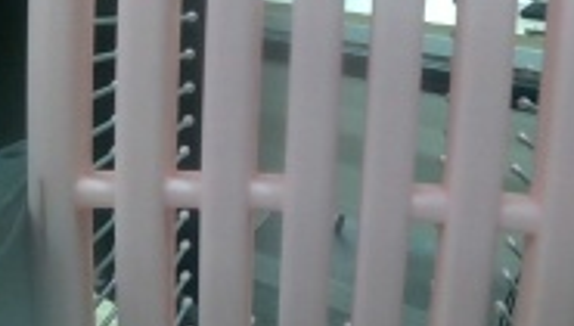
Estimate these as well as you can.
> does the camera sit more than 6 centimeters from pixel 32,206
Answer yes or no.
yes
